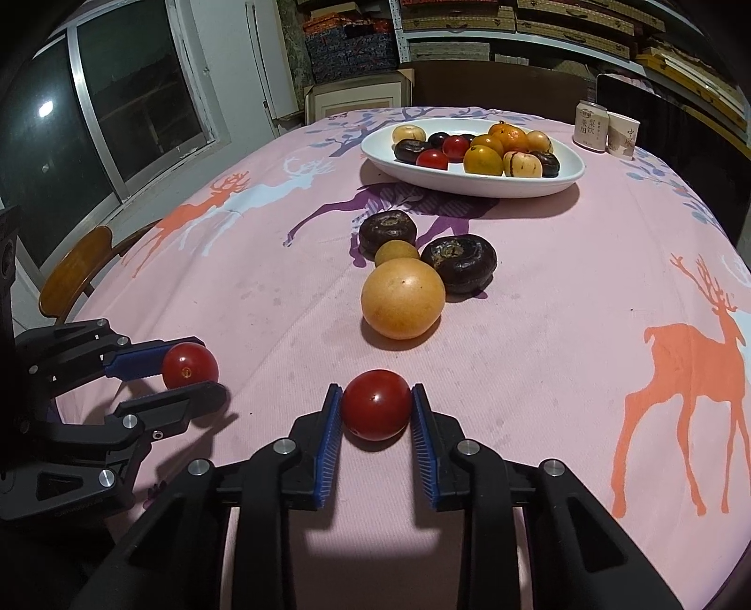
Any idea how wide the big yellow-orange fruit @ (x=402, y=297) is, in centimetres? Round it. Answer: 4cm
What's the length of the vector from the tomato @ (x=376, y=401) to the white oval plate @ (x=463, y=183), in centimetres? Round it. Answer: 18cm
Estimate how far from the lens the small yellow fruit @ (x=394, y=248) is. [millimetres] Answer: 170mm
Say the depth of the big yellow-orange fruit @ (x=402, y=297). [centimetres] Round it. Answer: 14cm
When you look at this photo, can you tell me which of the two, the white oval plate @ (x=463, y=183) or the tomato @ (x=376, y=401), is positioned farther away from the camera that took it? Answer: the white oval plate
